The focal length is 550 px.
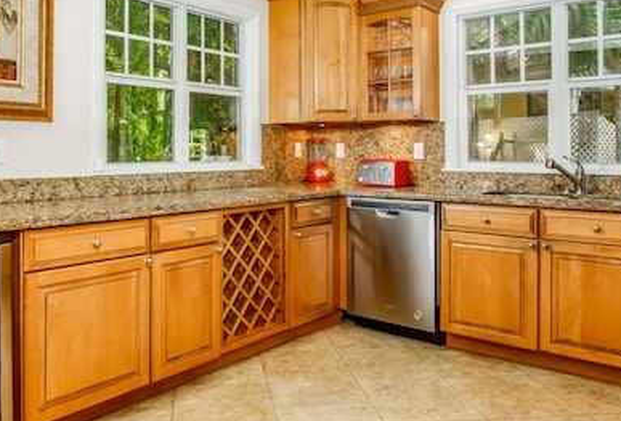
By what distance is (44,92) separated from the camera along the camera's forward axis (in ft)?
8.57

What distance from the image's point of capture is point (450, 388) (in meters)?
2.94

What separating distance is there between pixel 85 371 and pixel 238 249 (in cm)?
114

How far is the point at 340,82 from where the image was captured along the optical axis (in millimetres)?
3931

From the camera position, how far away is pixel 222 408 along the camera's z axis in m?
2.59

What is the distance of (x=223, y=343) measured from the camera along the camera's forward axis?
9.89 feet

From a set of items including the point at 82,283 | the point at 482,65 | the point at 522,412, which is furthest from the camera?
the point at 482,65

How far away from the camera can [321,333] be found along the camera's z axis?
3.71 meters

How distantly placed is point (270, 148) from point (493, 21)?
182 centimetres

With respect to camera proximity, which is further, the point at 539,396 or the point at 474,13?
the point at 474,13

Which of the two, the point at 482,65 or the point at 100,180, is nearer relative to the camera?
the point at 100,180

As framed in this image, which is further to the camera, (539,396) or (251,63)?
(251,63)

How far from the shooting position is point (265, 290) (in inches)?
132

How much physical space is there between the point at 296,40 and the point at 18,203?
88.9 inches

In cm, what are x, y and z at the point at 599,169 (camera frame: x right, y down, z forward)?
(176, -27, 360)

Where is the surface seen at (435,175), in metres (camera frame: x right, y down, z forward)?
(0.89, -0.26, 4.11)

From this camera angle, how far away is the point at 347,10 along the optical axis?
389 cm

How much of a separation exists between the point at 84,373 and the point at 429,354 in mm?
1988

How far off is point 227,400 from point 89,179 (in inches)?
53.1

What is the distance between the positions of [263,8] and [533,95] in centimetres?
198

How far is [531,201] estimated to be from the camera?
124 inches

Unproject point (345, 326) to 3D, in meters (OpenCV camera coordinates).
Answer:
(0.22, 0.77, 3.85)

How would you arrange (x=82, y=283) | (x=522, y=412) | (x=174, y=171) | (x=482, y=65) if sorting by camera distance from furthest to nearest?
(x=482, y=65) > (x=174, y=171) > (x=522, y=412) > (x=82, y=283)
